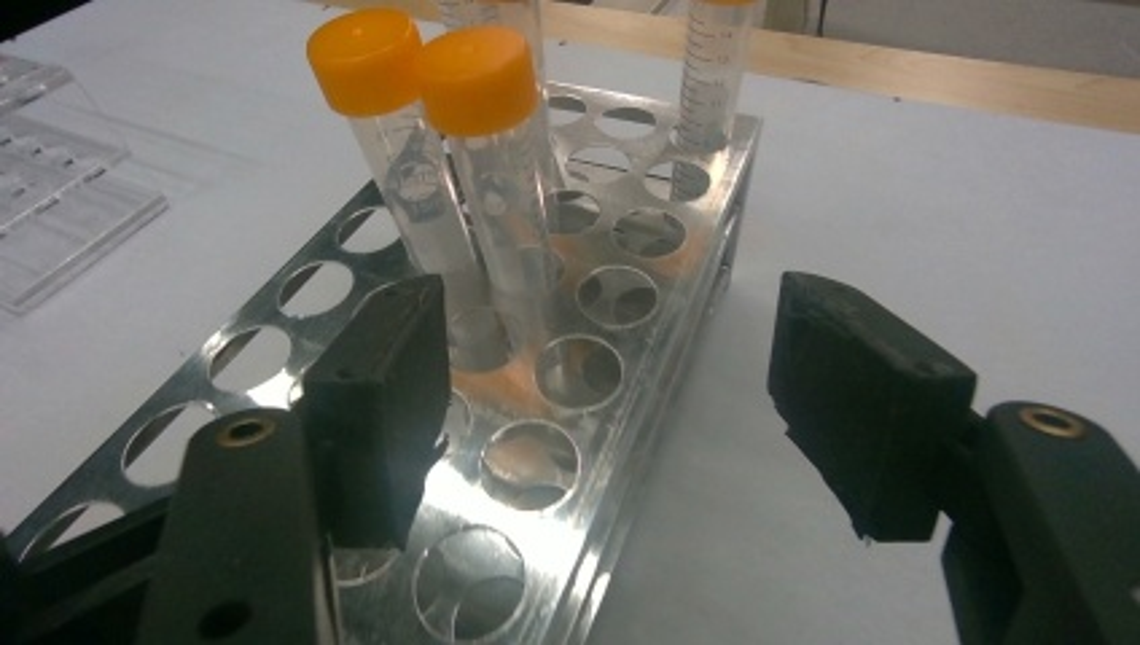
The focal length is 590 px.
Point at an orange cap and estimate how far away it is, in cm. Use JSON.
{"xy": [367, 44], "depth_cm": 10.4}
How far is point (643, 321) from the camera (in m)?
0.13
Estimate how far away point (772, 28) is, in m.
1.47
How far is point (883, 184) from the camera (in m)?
0.27
